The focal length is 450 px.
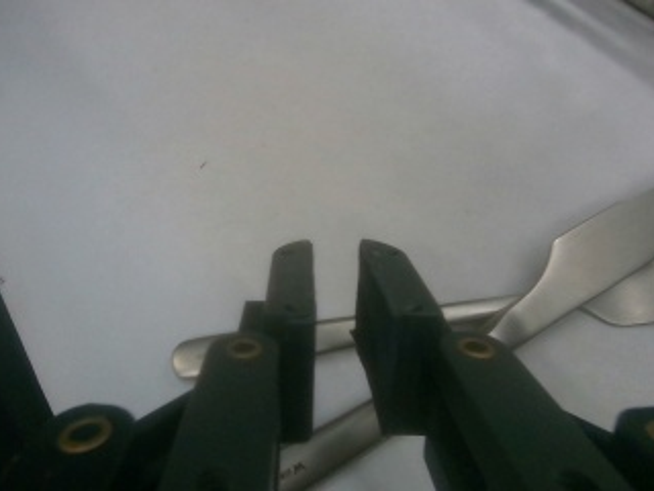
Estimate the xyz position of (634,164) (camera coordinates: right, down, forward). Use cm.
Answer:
(10.9, -2.9, 16.5)

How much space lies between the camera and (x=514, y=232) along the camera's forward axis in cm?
15.7

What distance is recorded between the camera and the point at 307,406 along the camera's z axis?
0.08 m

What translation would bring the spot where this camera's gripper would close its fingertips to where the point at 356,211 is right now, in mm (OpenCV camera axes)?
(10, -19, 49)

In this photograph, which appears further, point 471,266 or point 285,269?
point 471,266

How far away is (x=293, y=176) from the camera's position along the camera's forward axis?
0.553ft

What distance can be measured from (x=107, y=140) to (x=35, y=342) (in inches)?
3.32

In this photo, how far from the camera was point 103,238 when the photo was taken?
0.16 metres

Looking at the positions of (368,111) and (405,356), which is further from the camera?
(368,111)

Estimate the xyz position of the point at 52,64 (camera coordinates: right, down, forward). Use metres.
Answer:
(-0.127, -0.084, 0.195)

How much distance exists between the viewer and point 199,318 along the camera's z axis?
0.15m

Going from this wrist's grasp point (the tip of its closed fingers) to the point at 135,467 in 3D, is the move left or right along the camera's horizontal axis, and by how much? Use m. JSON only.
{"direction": "left", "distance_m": 0.025}

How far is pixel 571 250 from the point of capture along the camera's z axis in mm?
143

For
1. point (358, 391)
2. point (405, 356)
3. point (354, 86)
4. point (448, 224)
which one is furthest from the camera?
point (354, 86)

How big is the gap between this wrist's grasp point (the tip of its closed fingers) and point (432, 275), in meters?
0.05

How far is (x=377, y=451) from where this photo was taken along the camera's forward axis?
132 millimetres

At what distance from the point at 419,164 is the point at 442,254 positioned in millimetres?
36

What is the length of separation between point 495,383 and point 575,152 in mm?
135

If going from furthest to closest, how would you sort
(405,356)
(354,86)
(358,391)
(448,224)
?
1. (354,86)
2. (448,224)
3. (358,391)
4. (405,356)

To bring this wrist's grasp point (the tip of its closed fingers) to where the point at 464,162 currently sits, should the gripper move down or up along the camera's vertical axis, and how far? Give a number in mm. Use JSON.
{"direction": "up", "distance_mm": 37}

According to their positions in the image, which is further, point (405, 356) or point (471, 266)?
point (471, 266)

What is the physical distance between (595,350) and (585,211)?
0.157 ft

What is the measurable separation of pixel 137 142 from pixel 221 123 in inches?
1.39

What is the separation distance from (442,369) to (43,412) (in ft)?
0.47

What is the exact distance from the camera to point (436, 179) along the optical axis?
6.53 inches

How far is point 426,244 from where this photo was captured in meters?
0.16

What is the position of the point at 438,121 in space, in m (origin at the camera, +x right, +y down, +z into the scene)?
(0.043, -0.048, 0.175)
